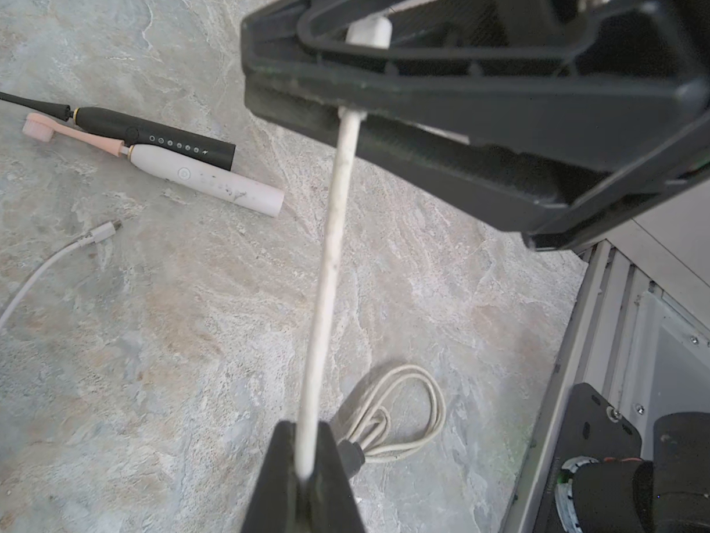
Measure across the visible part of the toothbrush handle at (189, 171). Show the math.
Actual span ≈ 13.1 cm
Opposite edges: (130, 151), (281, 204)
Span in pixels = sqrt((281 - 130)^2 + (204 - 151)^2) = 160 px
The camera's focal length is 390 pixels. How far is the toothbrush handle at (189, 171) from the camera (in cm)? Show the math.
Depth = focal length * actual span / span in pixels = 390 * 13.1 / 160 = 31.9 cm
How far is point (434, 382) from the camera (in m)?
0.325
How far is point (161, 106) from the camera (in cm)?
37.3
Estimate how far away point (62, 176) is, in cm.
30.9
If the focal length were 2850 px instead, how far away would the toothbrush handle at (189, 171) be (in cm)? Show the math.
Depth = focal length * actual span / span in pixels = 2850 * 13.1 / 160 = 233.3 cm
